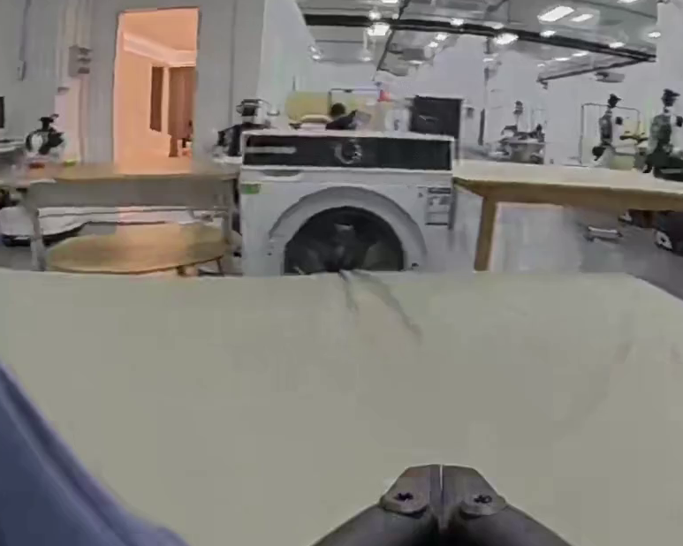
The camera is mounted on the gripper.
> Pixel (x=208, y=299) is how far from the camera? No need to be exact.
0.9 metres
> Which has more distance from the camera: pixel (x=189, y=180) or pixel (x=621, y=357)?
pixel (x=189, y=180)
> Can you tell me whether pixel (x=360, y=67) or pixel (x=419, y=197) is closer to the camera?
pixel (x=419, y=197)
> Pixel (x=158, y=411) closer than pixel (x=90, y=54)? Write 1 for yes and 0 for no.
1
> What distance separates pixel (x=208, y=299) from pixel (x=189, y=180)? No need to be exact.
0.7 metres
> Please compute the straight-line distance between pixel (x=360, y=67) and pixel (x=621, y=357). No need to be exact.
8.0 metres
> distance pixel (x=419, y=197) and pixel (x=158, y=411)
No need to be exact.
1.0 metres
